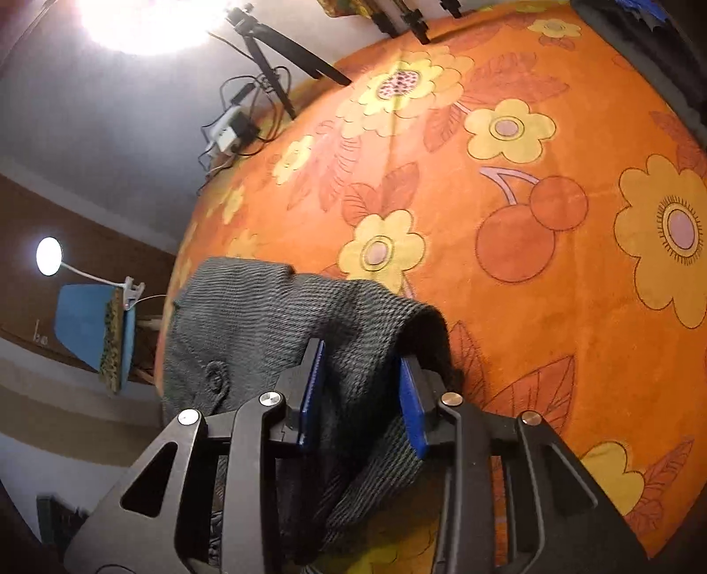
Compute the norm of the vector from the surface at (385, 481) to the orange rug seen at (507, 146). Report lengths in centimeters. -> 20.1 cm
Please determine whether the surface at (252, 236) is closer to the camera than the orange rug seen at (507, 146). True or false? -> false
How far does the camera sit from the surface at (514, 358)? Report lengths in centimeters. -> 11.2 cm
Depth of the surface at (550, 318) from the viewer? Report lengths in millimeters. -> 107 mm
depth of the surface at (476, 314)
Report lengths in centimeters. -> 13.2 cm
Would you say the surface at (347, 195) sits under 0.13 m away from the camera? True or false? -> false
